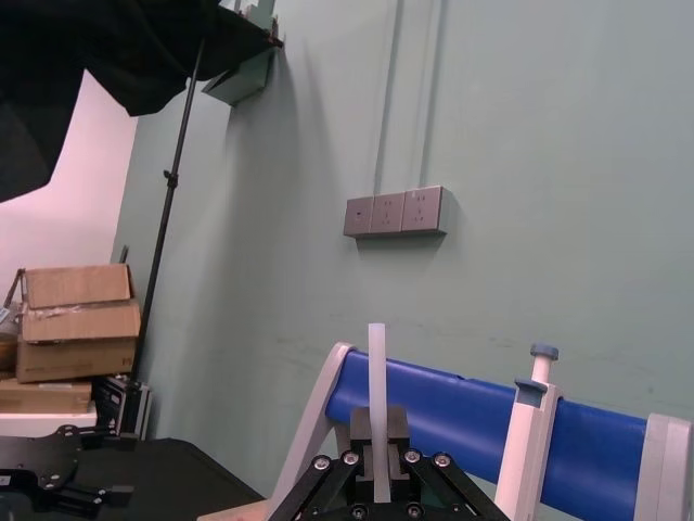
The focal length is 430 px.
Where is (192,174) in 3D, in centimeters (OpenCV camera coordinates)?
(-68.1, -39.9, 182.4)

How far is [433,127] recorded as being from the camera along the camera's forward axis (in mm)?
914

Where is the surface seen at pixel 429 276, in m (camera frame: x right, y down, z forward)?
(0.157, 0.018, 0.853)

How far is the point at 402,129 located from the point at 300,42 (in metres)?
0.629

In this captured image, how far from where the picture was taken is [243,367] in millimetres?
1288

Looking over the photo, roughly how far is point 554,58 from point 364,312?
613 mm

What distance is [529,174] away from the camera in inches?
29.17

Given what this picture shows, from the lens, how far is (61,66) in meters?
1.167

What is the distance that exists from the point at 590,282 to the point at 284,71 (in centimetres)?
117.9

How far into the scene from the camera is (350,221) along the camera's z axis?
99.0cm

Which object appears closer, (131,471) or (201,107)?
(131,471)

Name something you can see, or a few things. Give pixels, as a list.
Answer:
- rod (376, 380)

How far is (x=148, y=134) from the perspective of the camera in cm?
236.6

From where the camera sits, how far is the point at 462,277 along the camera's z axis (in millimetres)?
801

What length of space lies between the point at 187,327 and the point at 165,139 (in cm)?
108.3

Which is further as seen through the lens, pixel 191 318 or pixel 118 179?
pixel 118 179

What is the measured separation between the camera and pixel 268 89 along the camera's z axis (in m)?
1.465

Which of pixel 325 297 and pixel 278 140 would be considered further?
pixel 278 140
